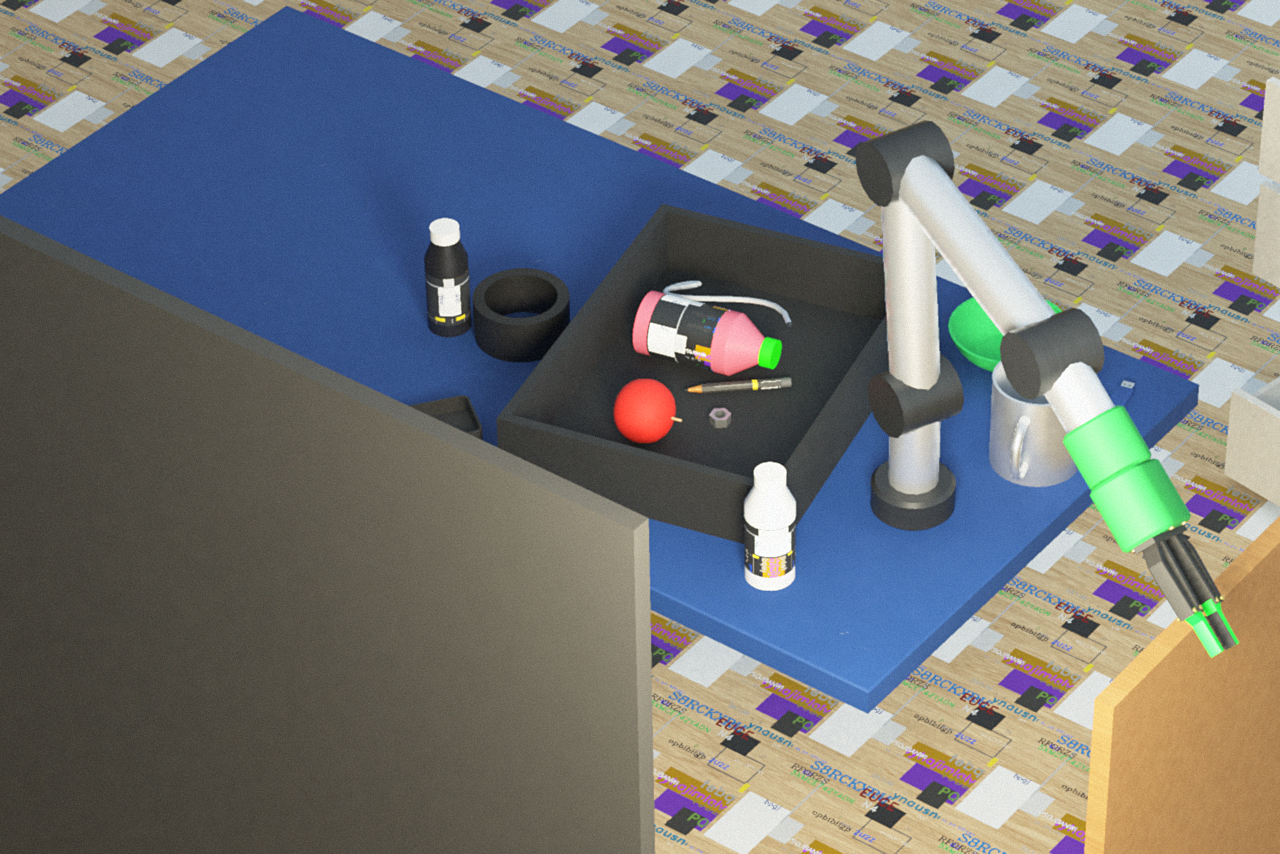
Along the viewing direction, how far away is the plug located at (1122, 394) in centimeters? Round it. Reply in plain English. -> Maybe 428 centimetres.
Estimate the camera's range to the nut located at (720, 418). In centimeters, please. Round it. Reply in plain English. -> The camera is 425 centimetres from the nut located at (720, 418).
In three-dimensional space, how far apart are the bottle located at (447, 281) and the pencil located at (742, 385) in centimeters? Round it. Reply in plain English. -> The distance is about 32 centimetres.
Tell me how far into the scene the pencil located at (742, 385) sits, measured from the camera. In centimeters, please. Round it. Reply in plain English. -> 430 centimetres or so.
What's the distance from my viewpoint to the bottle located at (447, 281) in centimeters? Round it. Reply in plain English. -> Depth: 435 centimetres.
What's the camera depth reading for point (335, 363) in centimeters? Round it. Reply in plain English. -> Roughly 436 centimetres.
